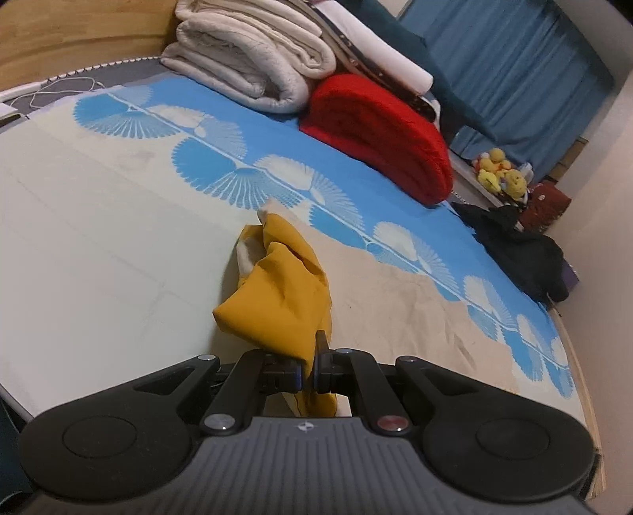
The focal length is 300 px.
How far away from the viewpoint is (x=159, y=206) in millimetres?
383

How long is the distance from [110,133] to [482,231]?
136.1 cm

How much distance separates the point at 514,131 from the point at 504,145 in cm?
14.7

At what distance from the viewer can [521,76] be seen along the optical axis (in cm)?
139.7

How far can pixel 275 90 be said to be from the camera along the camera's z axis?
2.612 feet

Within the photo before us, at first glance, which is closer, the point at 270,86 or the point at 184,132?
the point at 184,132

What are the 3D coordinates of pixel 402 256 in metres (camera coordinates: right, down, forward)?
(0.213, -0.019, 0.645)

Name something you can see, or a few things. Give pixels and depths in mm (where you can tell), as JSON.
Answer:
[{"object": "bed sheet", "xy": [79, 238], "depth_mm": 280}, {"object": "bunched yellow sleeve", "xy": [285, 293]}, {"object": "wooden headboard", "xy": [79, 40]}, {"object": "red cushion", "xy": [380, 135], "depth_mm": 863}, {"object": "folded cream blanket", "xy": [245, 60], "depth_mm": 753}, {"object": "black garment", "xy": [522, 254], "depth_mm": 1055}]

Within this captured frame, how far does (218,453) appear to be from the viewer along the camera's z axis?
0.048m

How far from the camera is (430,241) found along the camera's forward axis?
2.612ft

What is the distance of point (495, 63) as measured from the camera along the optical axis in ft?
4.636

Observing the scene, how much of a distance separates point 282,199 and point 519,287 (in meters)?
1.086

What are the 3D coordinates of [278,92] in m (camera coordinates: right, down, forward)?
(-0.095, -0.532, 0.796)

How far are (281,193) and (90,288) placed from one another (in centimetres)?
39.7

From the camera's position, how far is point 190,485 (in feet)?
0.126

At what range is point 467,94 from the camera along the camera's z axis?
1631 mm

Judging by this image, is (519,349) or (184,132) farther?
(519,349)

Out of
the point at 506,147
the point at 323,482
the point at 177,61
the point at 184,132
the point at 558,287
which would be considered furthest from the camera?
the point at 506,147
